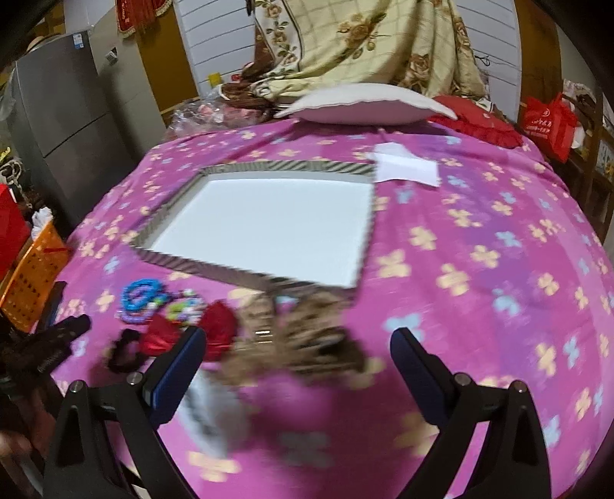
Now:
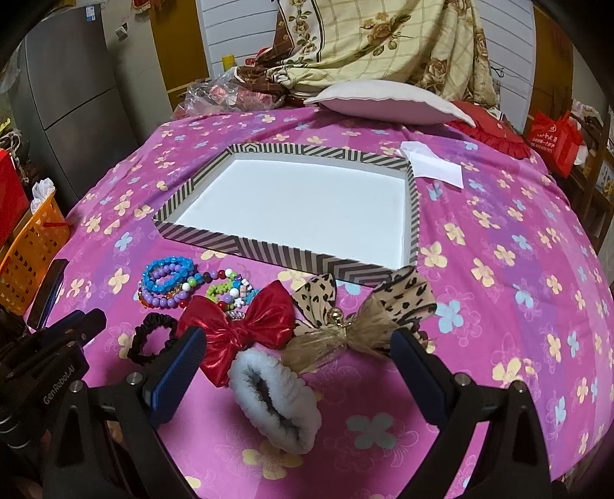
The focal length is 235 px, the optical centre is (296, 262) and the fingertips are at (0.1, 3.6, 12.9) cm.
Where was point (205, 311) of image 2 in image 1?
[164, 328]
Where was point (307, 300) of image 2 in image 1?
[248, 318]
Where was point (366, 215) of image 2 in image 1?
[324, 228]
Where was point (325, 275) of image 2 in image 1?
[270, 292]
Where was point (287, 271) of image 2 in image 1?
[238, 289]
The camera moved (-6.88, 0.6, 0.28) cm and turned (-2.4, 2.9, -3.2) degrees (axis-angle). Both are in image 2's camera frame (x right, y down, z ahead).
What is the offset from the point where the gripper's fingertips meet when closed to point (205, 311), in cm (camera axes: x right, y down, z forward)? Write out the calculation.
In image 1: (164, 328)
Lens distortion: too large to triangulate
Depth ≈ 19.9 cm
Right of the camera ≈ -8.2 cm
Down from the camera ≈ 4.4 cm
From the fingertips = (right, down, depth) − fingertips = (-8.2, 4.4, 19.9) − (0.1, 3.6, 12.9) = (-8.3, 0.8, 7.0) cm
Between the fingers? no
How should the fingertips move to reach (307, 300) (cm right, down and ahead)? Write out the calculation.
In image 1: (248, 318)
Lens distortion: small
Without the rotation = (248, 318) rotated by (2.4, -2.9, 3.2) degrees = (233, 305)
Shift in x = 233 − 307 = -74 px
Pixels from centre = 233 − 296 = -63 px
Depth = (focal length × move right − pixels from centre × move ahead) ÷ shift = (235 × (-6.88) − (-63) × 0.28) ÷ (-74) = (-1616.8 − (-17.64)) ÷ (-74) = -1599.16 ÷ (-74) = 21.6 cm
Right of the camera = (x − centre x) × depth ÷ focal length = (307 − 296) × 21.6 ÷ 235 = 1.0 cm
Down from the camera = (y − centre y) × depth ÷ focal length = (300 − 262) × 21.6 ÷ 235 = 3.5 cm
From the fingertips = (right, down, depth) − fingertips = (1.0, 3.5, 21.6) − (0.1, 3.6, 12.9) = (0.9, -0.1, 8.7) cm
Between the fingers? no
